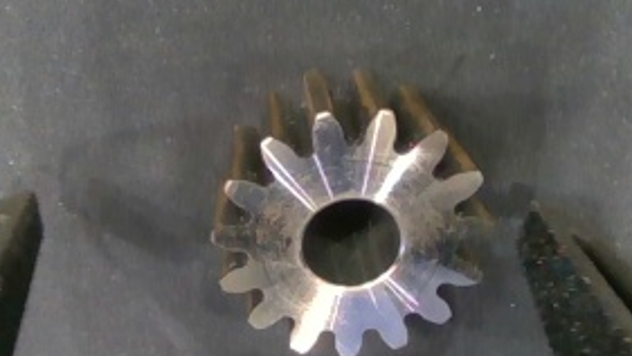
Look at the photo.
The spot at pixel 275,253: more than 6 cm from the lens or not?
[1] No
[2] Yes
[2] Yes
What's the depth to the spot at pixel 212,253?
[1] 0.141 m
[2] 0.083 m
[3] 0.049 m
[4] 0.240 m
[1] 0.141 m
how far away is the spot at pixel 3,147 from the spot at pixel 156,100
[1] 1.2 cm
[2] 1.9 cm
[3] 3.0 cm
[3] 3.0 cm
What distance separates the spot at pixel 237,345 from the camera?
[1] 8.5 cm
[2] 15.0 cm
[2] 15.0 cm
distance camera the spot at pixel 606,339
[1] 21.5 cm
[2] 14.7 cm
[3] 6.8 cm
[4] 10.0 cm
[4] 10.0 cm
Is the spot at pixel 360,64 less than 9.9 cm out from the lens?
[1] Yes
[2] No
[2] No
